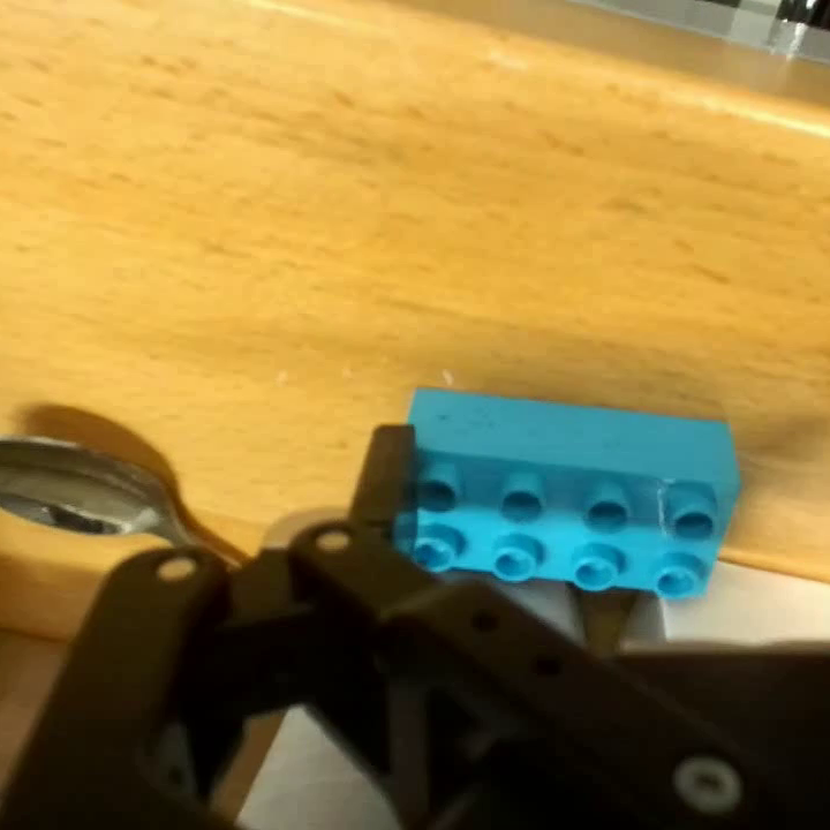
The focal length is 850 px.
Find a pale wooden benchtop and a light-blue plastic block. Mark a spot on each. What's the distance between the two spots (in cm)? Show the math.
Pale wooden benchtop: at (503, 255), depth ≈ 14.9 cm
Light-blue plastic block: at (572, 484), depth ≈ 15.5 cm
Difference across the image ≈ 4.3 cm
Depth difference = 15.5 - 14.9 = 0.6 cm
Straight-line distance = √(difference across the image² + depth difference²) = √(4.3² + 0.6²) = 4.3 cm
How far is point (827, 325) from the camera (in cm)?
15.2
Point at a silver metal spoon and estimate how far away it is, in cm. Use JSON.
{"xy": [59, 473], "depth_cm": 17.6}
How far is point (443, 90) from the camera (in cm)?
13.3
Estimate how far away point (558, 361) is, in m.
0.161
